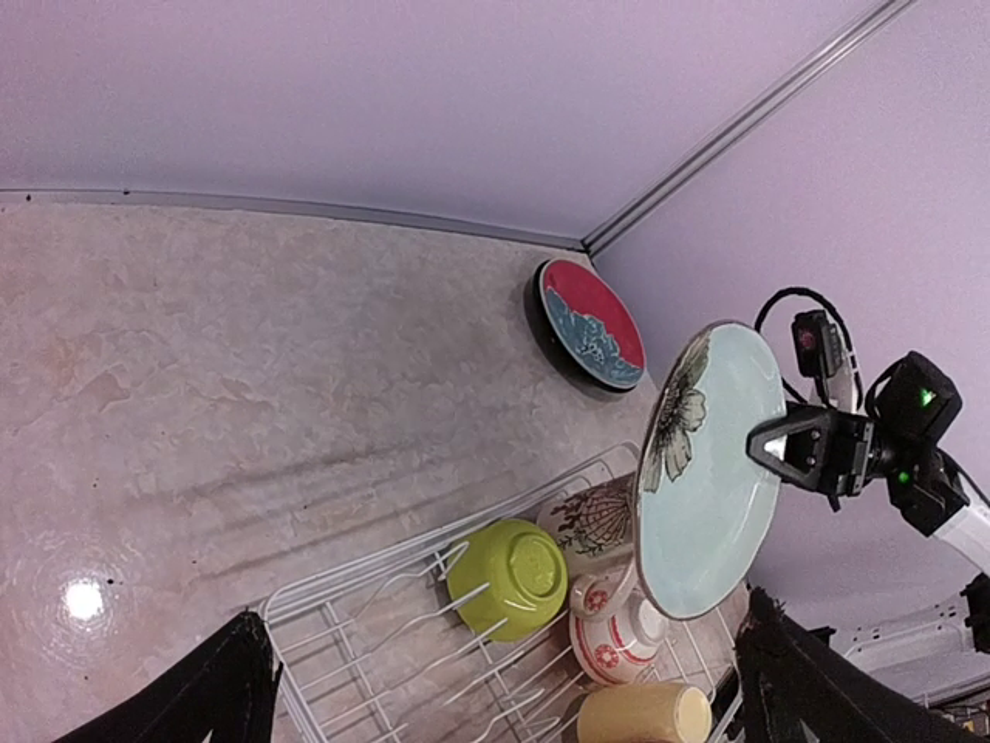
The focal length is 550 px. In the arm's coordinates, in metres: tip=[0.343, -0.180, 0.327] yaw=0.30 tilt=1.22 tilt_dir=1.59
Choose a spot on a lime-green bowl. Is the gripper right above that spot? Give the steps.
Lime-green bowl: pixel (514, 556)
Spot straight below the gripper: (211, 685)
Error right in the image ≈ 0.204 m
Error up in the image ≈ 0.128 m
Image right, in the arm's axes = (cos(yaw), sin(yaw)) = (cos(0.30), sin(0.30)) = (0.955, 0.296)
Image up, in the arm's axes = (-sin(yaw), cos(yaw)) = (-0.296, 0.955)
Move = error right × image right + error up × image up = 0.204 × (0.955, 0.296) + 0.128 × (-0.296, 0.955) = (0.157, 0.183) m
Target = tip + move = (0.343, -0.180) + (0.157, 0.183) = (0.500, 0.003) m
Length of the move = √(0.157² + 0.183²) = 0.241 m
Lined up (within 0.02 m)? 0.241 ≥ 0.02, so no
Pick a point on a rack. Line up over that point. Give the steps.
Rack: pixel (382, 661)
Spot straight below the gripper: (211, 685)
Error right in the image ≈ 0.129 m
Error up in the image ≈ 0.042 m
Image right, in the arm's axes = (cos(yaw), sin(yaw)) = (cos(0.30), sin(0.30)) = (0.955, 0.296)
Image up, in the arm's axes = (-sin(yaw), cos(yaw)) = (-0.296, 0.955)
Move = error right × image right + error up × image up = 0.129 × (0.955, 0.296) + 0.042 × (-0.296, 0.955) = (0.111, 0.078) m
Target = tip + move = (0.343, -0.180) + (0.111, 0.078) = (0.454, -0.102) m
Length of the move = √(0.111² + 0.078²) = 0.136 m
Lined up already (within 0.02 m)? 0.136 ≥ 0.02, so no
